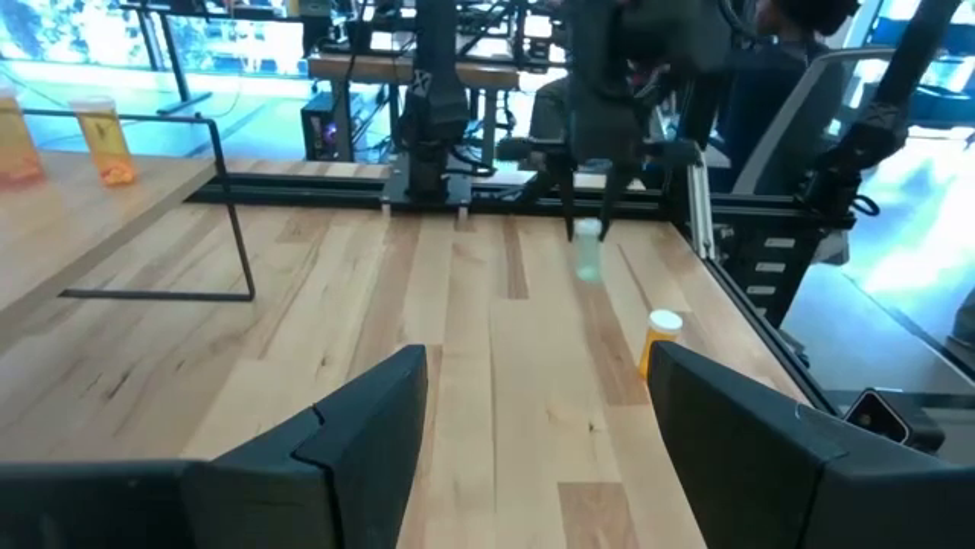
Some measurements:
Q1. Poking the white cap near [664, 321] so it drifts away from the bottle near [96, 113]: right or left side, as the camera sees it?
A1. left

Q2. From the camera's view, which side of the gripper is the white cap near [664, 321] not on, left or right?
A2. left

